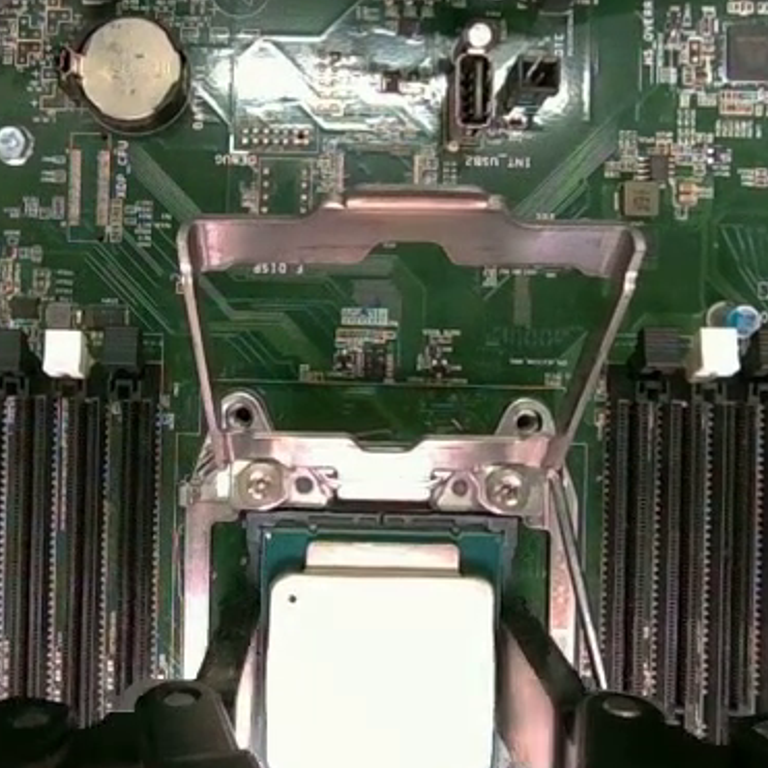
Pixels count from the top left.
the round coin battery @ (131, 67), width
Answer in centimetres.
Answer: 2.3 centimetres.
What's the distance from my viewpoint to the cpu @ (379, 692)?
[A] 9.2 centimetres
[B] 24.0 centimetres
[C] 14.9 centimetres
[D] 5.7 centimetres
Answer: C
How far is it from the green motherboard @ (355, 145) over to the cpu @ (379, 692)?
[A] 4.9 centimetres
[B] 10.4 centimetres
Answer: B
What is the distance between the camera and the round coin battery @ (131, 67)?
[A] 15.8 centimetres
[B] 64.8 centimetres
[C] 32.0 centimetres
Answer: A
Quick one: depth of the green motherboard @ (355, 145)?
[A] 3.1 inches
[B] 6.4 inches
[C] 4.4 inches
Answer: B
